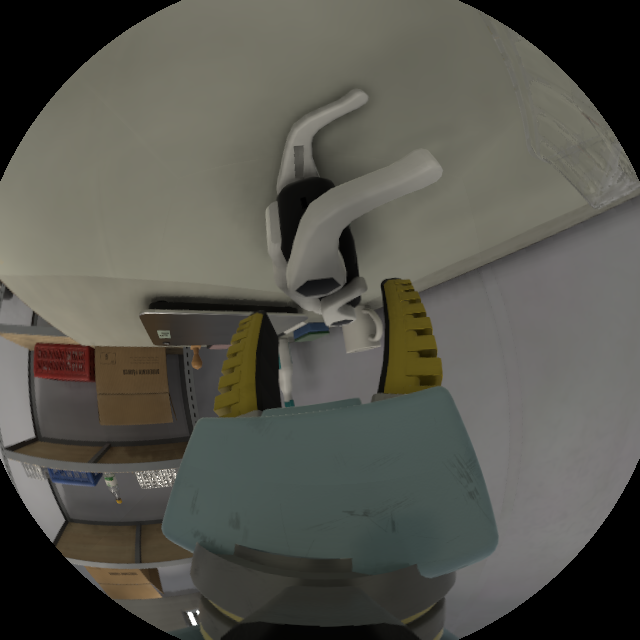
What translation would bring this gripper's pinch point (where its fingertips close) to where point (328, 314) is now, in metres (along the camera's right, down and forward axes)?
(0.003, -0.001, 0.023)

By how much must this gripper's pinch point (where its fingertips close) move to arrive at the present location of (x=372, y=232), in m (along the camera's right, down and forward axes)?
(0.050, -0.087, 0.058)

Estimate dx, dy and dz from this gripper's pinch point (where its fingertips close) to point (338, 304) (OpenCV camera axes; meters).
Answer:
(0.009, -0.008, 0.004)

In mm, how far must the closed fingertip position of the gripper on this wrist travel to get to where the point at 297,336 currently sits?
440

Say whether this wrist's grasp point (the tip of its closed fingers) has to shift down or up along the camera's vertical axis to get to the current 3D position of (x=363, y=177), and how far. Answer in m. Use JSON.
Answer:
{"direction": "up", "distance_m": 0.038}

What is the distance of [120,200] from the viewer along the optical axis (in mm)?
81

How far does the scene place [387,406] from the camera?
0.046 m

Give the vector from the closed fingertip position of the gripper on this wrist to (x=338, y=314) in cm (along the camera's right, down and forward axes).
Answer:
(1.1, -0.1, 2.8)

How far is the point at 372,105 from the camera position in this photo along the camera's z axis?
2.71 inches

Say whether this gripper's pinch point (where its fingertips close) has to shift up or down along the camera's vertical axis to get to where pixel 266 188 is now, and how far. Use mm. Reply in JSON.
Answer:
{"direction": "up", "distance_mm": 89}

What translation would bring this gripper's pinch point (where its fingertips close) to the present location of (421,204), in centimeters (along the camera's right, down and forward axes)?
(9.0, -10.4, 1.8)

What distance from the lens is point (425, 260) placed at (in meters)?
0.279

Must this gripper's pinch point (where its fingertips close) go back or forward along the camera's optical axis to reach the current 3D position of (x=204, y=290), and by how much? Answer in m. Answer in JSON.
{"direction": "forward", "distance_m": 0.110}

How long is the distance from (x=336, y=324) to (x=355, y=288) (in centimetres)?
7.7

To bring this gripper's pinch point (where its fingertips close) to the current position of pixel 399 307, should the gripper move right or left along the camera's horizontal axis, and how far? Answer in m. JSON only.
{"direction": "right", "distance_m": 0.035}

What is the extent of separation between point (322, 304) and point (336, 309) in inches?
0.43

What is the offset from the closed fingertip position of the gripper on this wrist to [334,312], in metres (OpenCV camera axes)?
(0.007, -0.003, 0.020)

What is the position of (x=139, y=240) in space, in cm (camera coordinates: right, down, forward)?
(-15.7, -6.9, 12.6)

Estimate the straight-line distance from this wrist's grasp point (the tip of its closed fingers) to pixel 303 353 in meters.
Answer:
0.637
